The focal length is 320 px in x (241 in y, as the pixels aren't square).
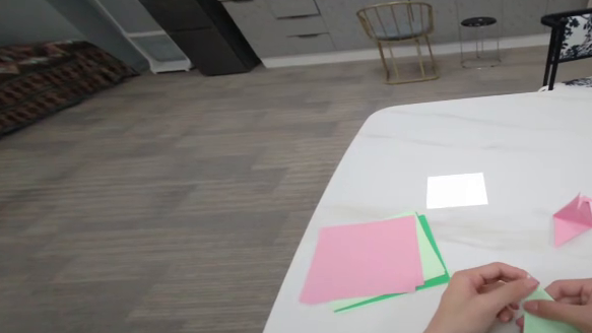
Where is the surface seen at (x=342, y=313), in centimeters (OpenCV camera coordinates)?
(4.8, 23.1, 38.9)

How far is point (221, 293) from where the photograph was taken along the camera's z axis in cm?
139.8

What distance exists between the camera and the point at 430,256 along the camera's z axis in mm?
398

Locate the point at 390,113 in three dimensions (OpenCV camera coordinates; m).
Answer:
(0.207, -0.170, 0.767)

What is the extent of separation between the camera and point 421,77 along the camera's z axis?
2.699 m

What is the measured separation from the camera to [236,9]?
377.6 cm

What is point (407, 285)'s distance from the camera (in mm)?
375

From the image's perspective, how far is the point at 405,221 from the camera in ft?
1.544

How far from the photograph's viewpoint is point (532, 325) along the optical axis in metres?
0.221

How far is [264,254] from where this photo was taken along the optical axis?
57.78 inches

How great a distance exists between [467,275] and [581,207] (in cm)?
21.2

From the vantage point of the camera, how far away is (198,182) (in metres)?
2.287

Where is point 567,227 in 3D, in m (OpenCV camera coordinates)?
(0.338, 0.106, 0.324)

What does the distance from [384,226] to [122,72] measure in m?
4.889
